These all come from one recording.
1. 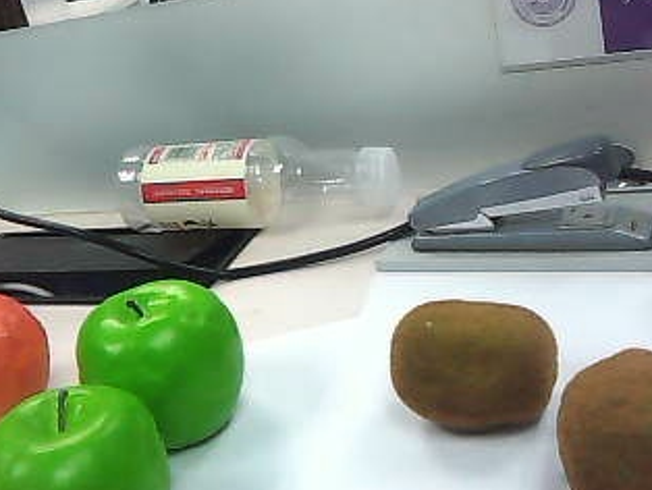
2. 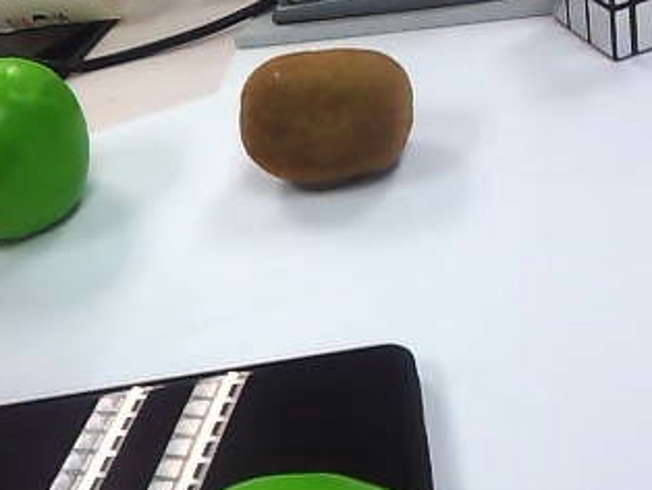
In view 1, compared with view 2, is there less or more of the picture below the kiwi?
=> less
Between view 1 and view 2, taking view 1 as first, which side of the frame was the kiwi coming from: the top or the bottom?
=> the bottom
